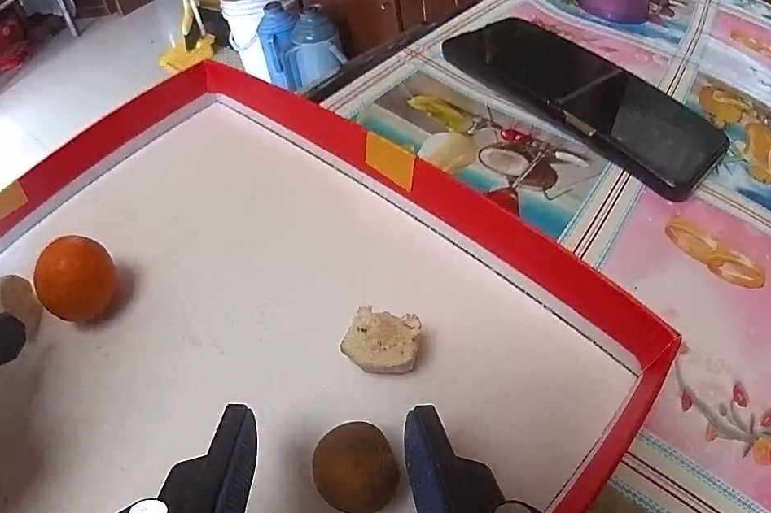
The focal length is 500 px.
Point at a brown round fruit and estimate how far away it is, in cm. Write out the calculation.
Location: (357, 476)
Edges: (315, 486), (393, 454)
Span in the image = √((393 - 315)² + (486 - 454)²) = 84 px
True span ≈ 2.2 cm
Depth = focal length × true span / span in the image = 500 × 2.2 / 84 = 13.1 cm
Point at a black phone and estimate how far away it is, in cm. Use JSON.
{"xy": [547, 75], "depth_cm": 24.1}
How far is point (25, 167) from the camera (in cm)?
188.4
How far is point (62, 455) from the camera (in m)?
0.154
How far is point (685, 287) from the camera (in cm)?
16.4
